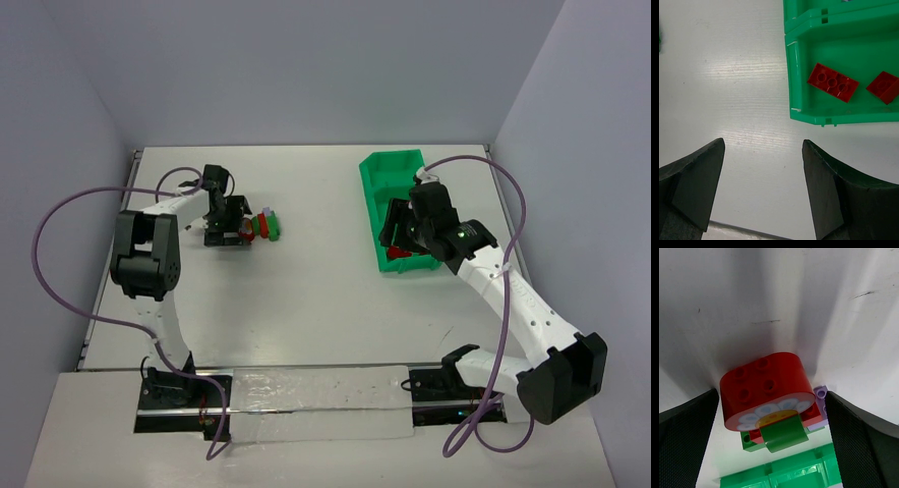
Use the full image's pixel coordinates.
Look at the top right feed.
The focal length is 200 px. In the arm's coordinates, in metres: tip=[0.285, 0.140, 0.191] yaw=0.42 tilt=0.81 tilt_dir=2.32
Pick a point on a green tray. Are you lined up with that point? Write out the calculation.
Green tray: pixel (855, 117)
Where the gripper would land if it went straight down: (796, 122)
Gap right in the image ~ 0.072 m
Gap up in the image ~ 0.012 m
Image right, in the arm's axes = (cos(yaw), sin(yaw)) = (cos(0.42), sin(0.42)) = (0.913, 0.408)
Image up, in the arm's axes = (-sin(yaw), cos(yaw)) = (-0.408, 0.913)
Move = gap right * image right + gap up * image up = 0.072 * (0.913, 0.408) + 0.012 * (-0.408, 0.913) = (0.061, 0.040) m
New position = tip + move = (0.285, 0.140) + (0.061, 0.040) = (0.346, 0.180) m
Distance to move = sqrt(0.061**2 + 0.040**2) = 0.073 m
Lined up (within 0.02 m)? 0.073 >= 0.02, so no
